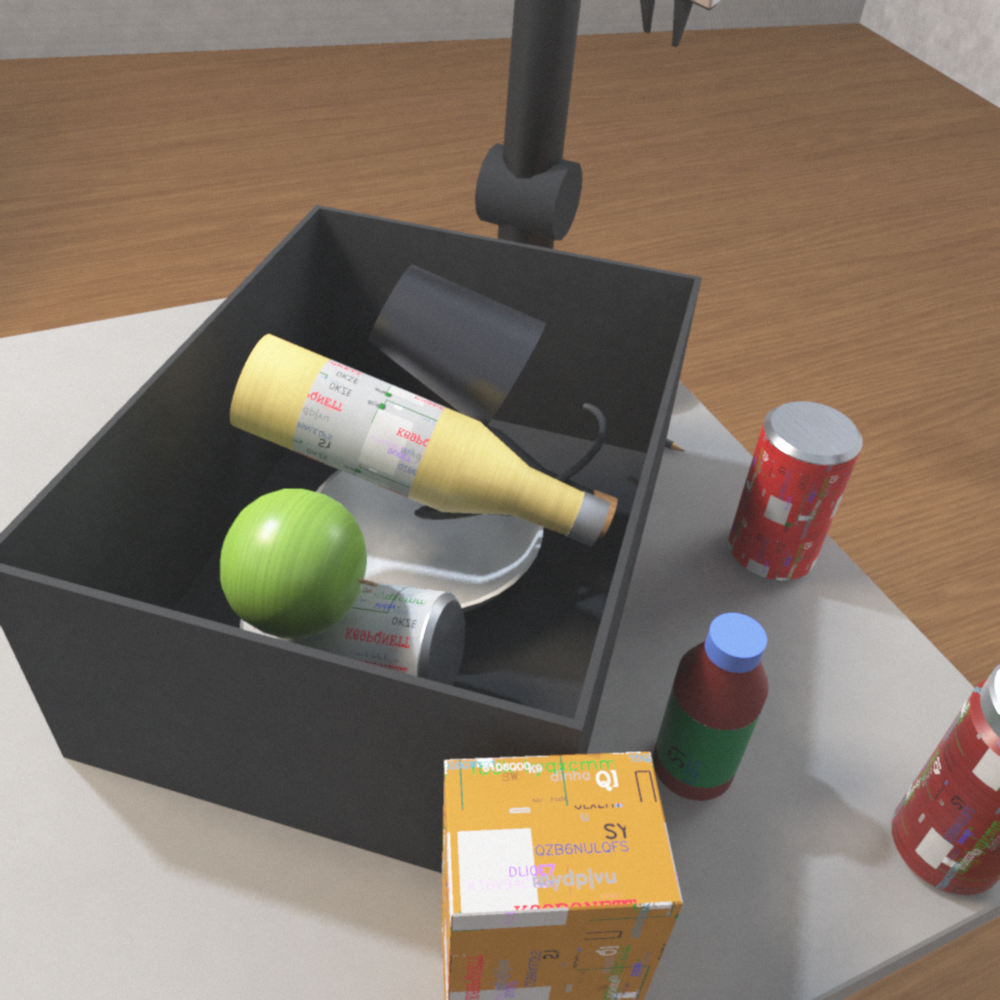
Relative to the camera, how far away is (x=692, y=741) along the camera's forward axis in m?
0.54

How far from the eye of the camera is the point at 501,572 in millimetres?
678

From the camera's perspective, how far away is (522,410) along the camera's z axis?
813 mm

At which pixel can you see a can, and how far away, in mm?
(793, 489), 646 mm

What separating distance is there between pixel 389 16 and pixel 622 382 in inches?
129.17

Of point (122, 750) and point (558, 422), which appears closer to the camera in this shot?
point (122, 750)

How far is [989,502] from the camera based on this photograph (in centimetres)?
187.0

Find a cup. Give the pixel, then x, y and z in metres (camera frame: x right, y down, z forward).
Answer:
(455, 341), at (-0.028, -0.100, 0.603)

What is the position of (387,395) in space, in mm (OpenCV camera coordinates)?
(-67, -62, 570)

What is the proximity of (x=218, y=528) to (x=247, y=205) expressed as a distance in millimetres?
2130

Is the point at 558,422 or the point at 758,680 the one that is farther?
the point at 558,422

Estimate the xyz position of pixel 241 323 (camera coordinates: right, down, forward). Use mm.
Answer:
(-177, -121, 659)

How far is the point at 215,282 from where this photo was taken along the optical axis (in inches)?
90.97

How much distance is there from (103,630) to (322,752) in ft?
0.40

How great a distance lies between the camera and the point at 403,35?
11.791 feet

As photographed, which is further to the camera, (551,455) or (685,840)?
(551,455)

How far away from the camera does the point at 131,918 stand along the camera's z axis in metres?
0.51

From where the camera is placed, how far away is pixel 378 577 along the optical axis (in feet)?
2.24

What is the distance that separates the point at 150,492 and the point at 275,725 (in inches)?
7.66
